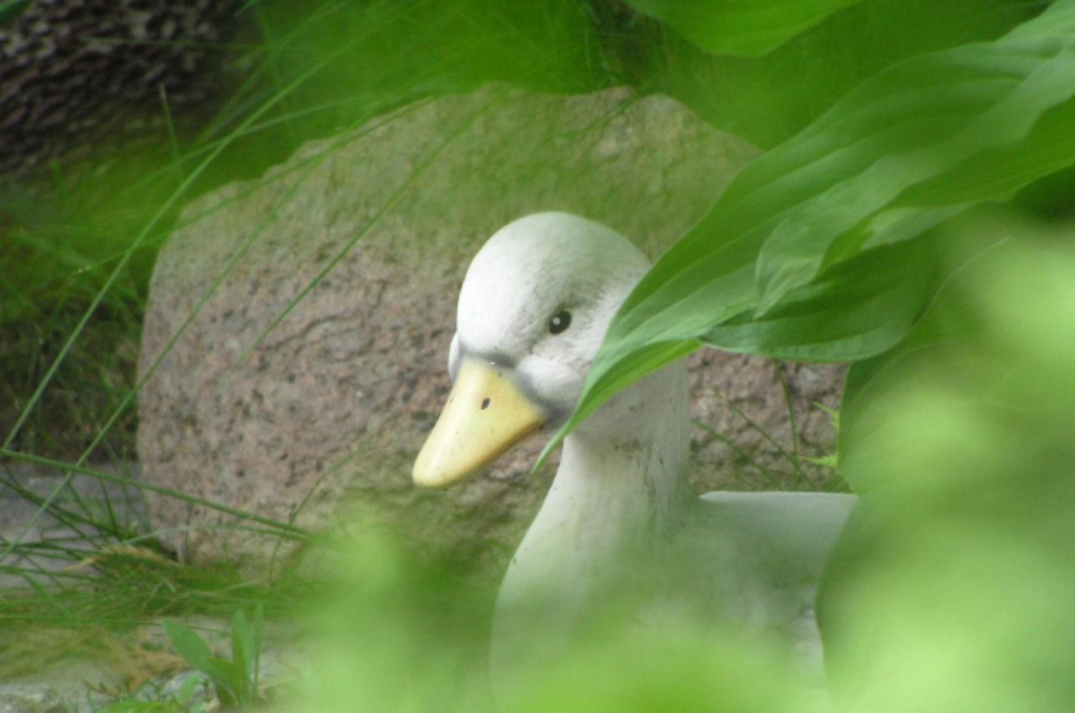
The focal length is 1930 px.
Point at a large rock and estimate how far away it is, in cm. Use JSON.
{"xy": [378, 316], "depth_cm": 82.4}
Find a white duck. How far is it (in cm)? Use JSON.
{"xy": [609, 460], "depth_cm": 60.0}
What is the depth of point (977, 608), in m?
0.305
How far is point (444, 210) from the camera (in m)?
0.819
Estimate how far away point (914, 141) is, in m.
0.437
